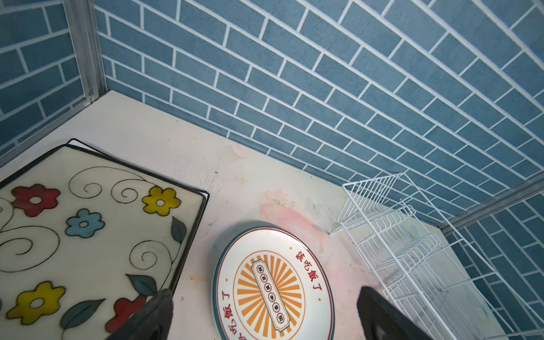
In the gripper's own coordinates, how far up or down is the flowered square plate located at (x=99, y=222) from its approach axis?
The up/down move of the end effector in its own frame that lines it up with the flowered square plate located at (x=99, y=222) is 5.8 cm down.
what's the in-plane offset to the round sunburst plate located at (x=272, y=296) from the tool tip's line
Along its own axes, the gripper should go toward the round sunburst plate located at (x=272, y=296) by 1.6 cm right and 20.4 cm down.
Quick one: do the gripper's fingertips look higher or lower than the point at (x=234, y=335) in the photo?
The gripper's fingertips are higher in the photo.
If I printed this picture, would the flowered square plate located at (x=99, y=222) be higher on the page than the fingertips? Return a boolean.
True.
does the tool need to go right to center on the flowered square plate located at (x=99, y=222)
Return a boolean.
False
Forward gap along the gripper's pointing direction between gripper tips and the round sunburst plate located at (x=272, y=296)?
Along the tool axis, the round sunburst plate located at (x=272, y=296) sits beyond the tool tip by 14.2 cm.
